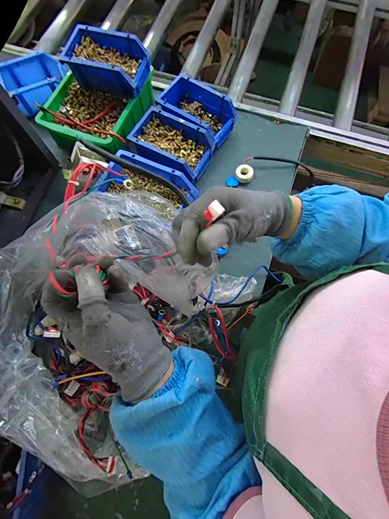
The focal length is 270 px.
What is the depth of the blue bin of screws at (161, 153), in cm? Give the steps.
Opposite edges: (135, 125), (209, 162)
Physical span ≈ 18.3 cm
Span in the image = √((209 − 135)² + (162 − 125)²) = 83 px
Depth = focal length × physical span / span in the image = 270 × 18.3 / 83 = 59.5 cm
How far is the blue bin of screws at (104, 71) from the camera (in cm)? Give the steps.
Opposite edges: (62, 52), (149, 71)
Physical span ≈ 19.5 cm
Span in the image = √((149 − 62)² + (71 − 52)²) = 89 px
Depth = focal length × physical span / span in the image = 270 × 19.5 / 89 = 59.2 cm
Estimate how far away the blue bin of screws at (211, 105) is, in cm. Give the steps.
Opposite edges: (168, 85), (231, 131)
Physical span ≈ 18.1 cm
Span in the image = √((231 − 168)² + (131 − 85)²) = 78 px
Depth = focal length × physical span / span in the image = 270 × 18.1 / 78 = 62.7 cm
